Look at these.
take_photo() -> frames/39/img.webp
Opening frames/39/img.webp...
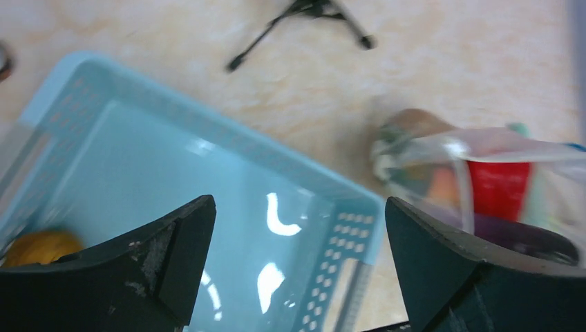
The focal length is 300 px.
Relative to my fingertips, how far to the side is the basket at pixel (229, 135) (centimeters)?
Left: 6 cm

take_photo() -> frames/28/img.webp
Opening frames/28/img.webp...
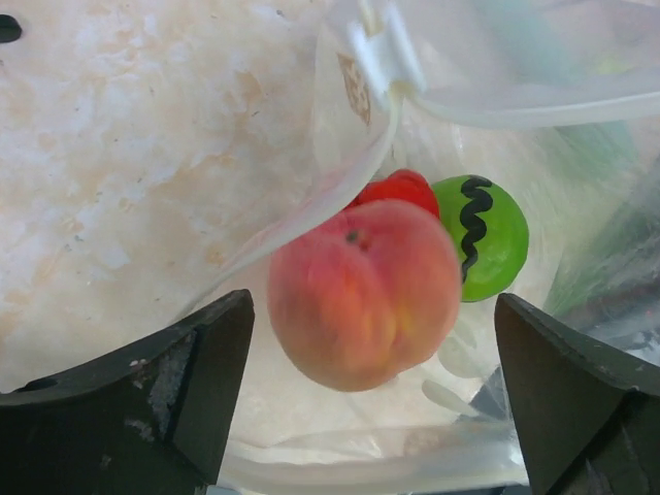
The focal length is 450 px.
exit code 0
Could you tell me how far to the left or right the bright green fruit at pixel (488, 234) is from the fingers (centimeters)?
Right: 7 cm

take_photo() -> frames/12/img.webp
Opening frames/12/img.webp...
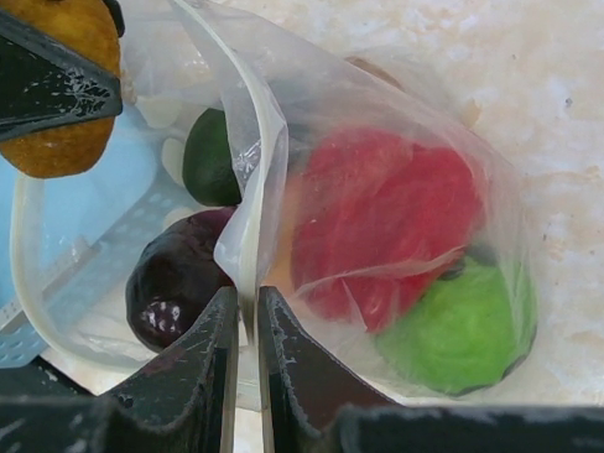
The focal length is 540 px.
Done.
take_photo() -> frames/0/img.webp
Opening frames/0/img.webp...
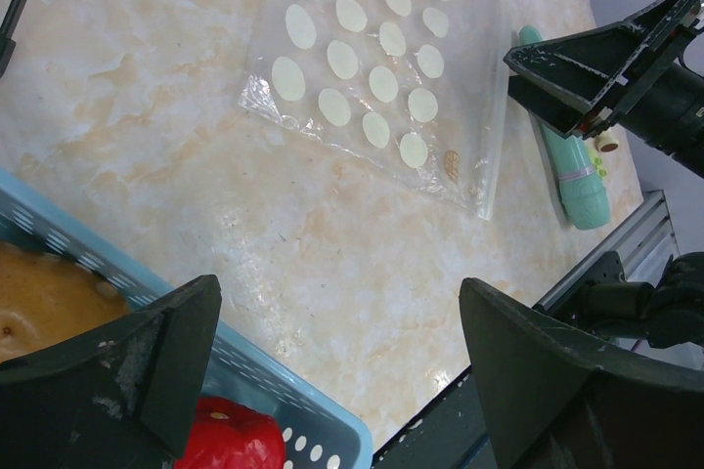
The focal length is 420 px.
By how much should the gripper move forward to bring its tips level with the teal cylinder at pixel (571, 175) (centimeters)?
27 cm

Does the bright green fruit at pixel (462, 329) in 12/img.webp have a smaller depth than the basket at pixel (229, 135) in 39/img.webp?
Yes

